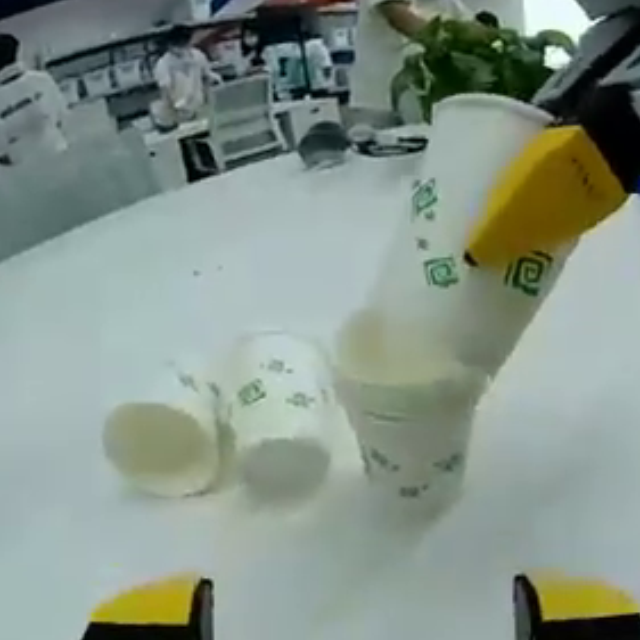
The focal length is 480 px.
(1) Camera distance of the white paper cup seen at (279,386)? Reply in plain English.
Solution: The camera is 27.6 cm from the white paper cup seen at (279,386).
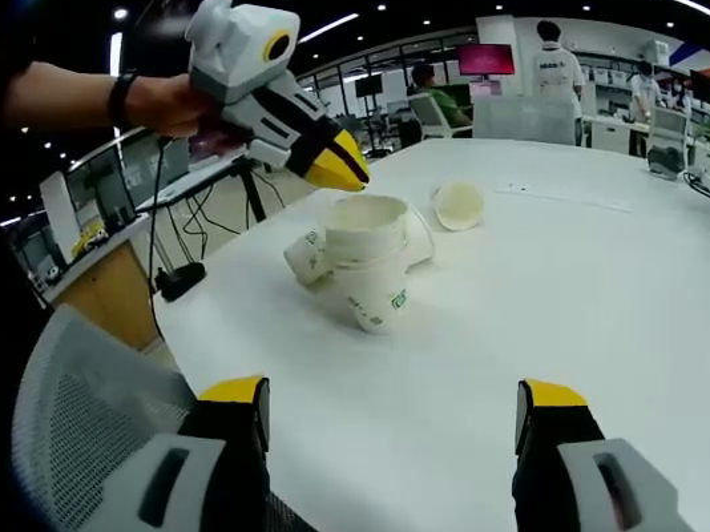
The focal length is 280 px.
(2) Camera distance of the white paper cup seen at (459,201)? Reply in plain English.
Solution: The camera is 40.3 cm from the white paper cup seen at (459,201).
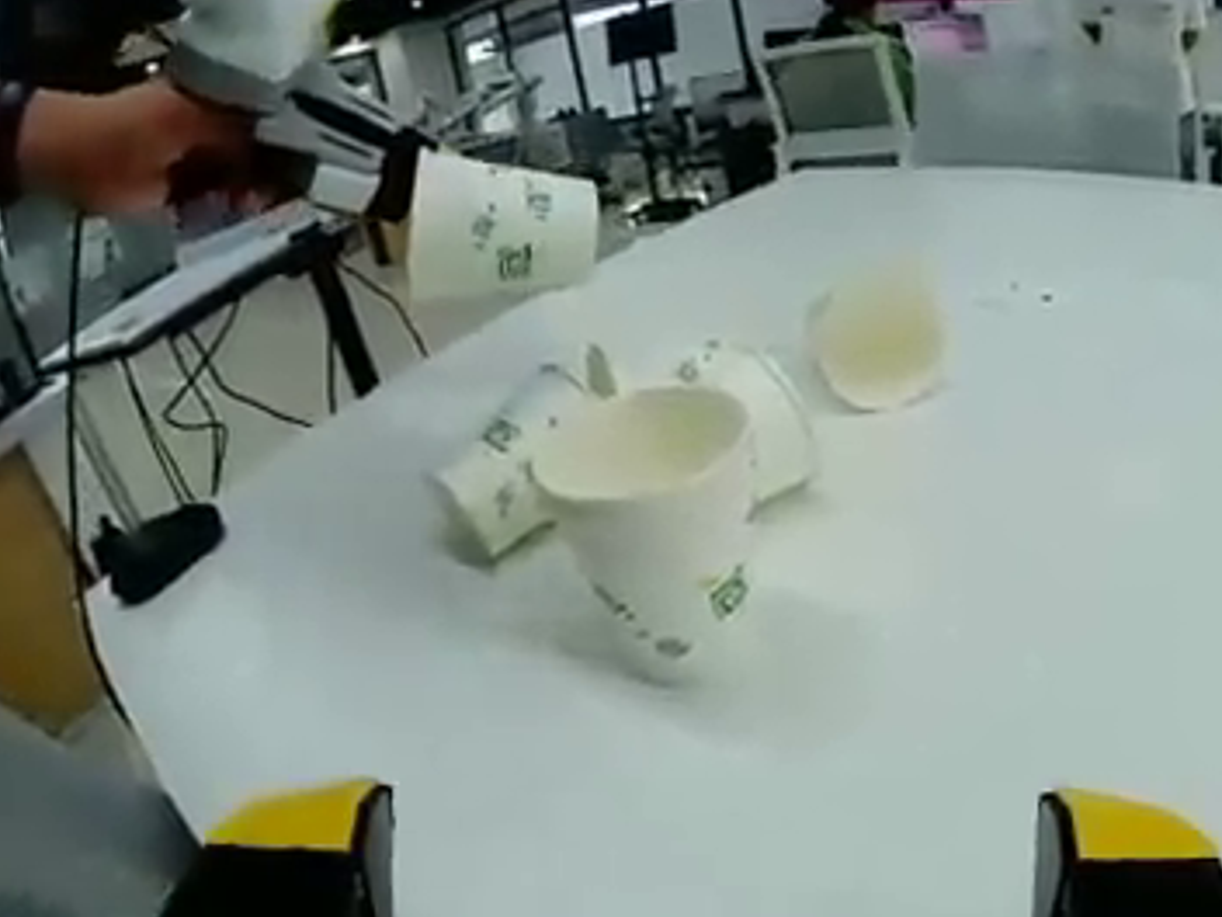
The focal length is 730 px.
(3) Camera distance of the white paper cup seen at (880,342)? Reply in plain English.
Solution: The camera is 40.7 cm from the white paper cup seen at (880,342).
